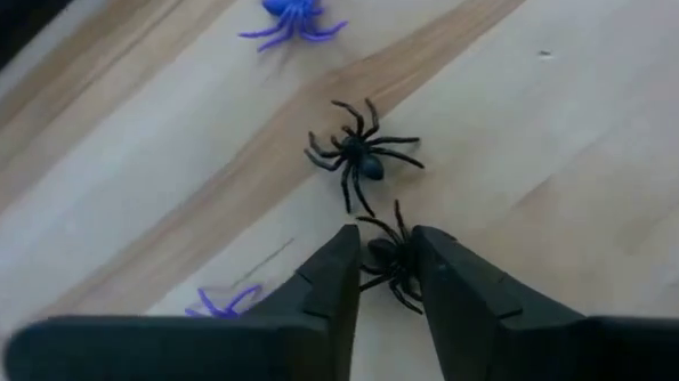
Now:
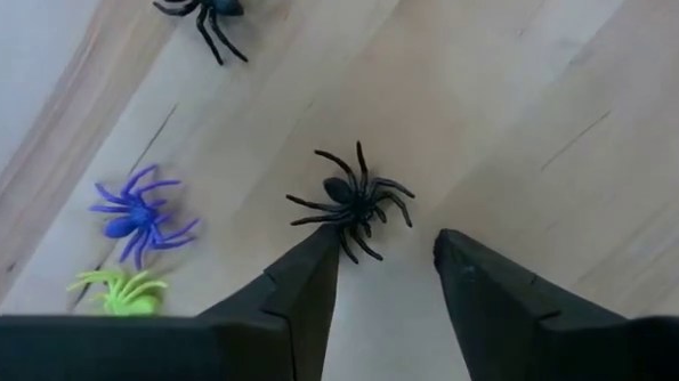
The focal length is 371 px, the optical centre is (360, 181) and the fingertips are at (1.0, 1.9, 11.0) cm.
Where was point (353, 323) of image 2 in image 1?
out of view
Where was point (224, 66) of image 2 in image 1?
[350, 214]
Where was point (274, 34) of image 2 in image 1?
[404, 198]
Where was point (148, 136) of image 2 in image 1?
[261, 258]
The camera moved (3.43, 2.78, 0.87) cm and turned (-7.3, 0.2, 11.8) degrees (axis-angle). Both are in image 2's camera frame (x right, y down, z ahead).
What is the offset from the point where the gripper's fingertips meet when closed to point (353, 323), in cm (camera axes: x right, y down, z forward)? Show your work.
In image 1: out of view, so can't triangulate
Estimated depth ≈ 11.4 cm
Right of the camera = (x - centre x) · depth / focal length = (353 - 360) · 11.4 / 371 = -0.2 cm
Down from the camera = (y - centre y) · depth / focal length = (323 - 181) · 11.4 / 371 = 4.4 cm
From the fingertips = (right, down, depth) - fingertips = (-0.2, 4.4, 11.4) - (1.0, 1.9, 11.0) = (-1.2, 2.5, 0.4) cm
Between the fingers? no
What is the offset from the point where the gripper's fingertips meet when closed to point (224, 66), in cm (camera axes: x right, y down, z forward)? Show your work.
In image 1: (350, 214)
Lens distortion: small
With the camera's turn undone = (350, 214) rotated by (7.3, -0.2, -11.8) degrees = (351, 168)
Disparity in x = 351 - 224 = 127 px
Pixels from centre = 351 - 360 = -9 px
Depth = (focal length · move right - pixels from centre · move ahead) / disparity = (371 · 3.43 - (-9) · 0.87) / 127 = (1272.53 - (-7.83)) / 127 = 1280.36 / 127 = 10.1 cm
Right of the camera = (x - centre x) · depth / focal length = (224 - 360) · 10.1 / 371 = -3.7 cm
Down from the camera = (y - centre y) · depth / focal length = (66 - 181) · 10.1 / 371 = -3.1 cm
From the fingertips = (right, down, depth) - fingertips = (-3.7, -3.1, 10.1) - (1.0, 1.9, 11.0) = (-4.7, -5.0, -0.9) cm
Between the fingers? no
